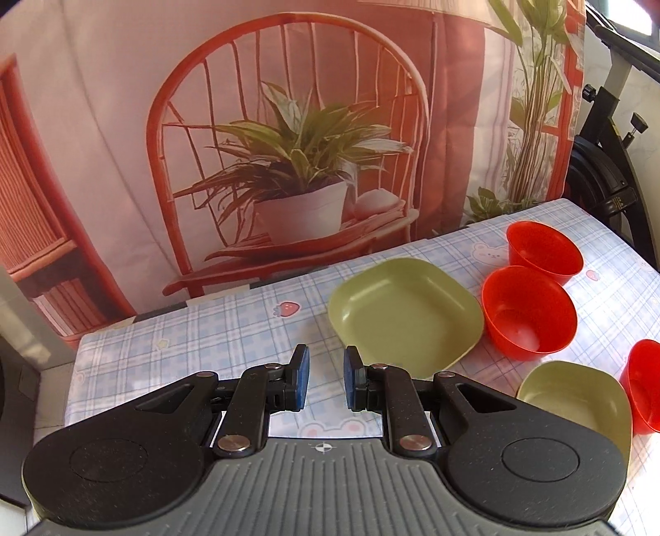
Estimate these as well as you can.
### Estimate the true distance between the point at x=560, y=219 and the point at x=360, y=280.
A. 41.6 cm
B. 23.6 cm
A

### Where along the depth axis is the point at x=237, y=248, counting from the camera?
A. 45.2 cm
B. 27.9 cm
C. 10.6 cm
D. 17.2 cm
A

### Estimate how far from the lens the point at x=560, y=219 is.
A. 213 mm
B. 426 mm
B

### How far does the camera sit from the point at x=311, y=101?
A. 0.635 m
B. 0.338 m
B

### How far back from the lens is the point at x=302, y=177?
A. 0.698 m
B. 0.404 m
B

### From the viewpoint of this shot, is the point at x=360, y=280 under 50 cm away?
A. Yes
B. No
A

